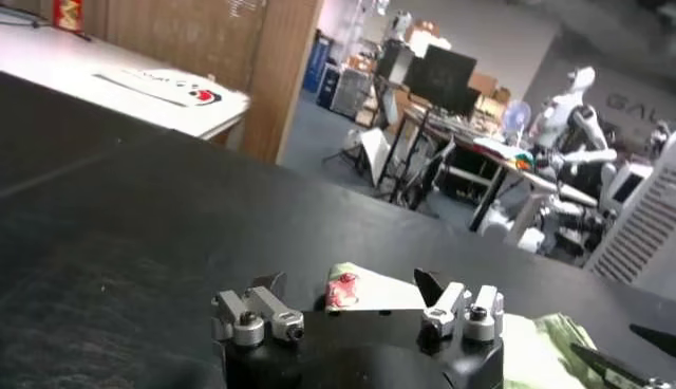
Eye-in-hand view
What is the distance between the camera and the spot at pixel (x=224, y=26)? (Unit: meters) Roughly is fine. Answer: Roughly 1.2 metres
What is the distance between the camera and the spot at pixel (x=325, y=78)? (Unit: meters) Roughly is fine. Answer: Roughly 6.5 metres
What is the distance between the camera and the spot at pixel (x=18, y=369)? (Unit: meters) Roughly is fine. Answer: Roughly 0.2 metres
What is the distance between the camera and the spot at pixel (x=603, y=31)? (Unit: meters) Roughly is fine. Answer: Roughly 6.2 metres
